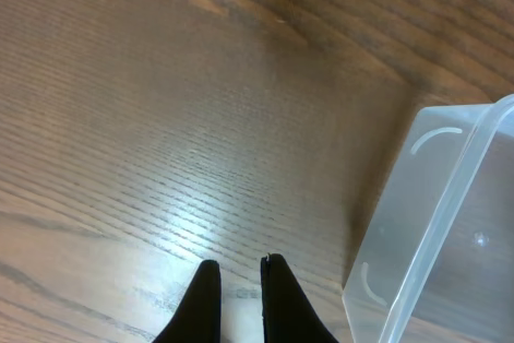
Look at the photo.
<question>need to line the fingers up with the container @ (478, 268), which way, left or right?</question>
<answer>Right</answer>
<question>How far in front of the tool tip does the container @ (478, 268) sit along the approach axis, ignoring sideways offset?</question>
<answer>Approximately 13.4 cm</answer>
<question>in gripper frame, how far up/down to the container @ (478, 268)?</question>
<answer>Down by 13.3 cm</answer>
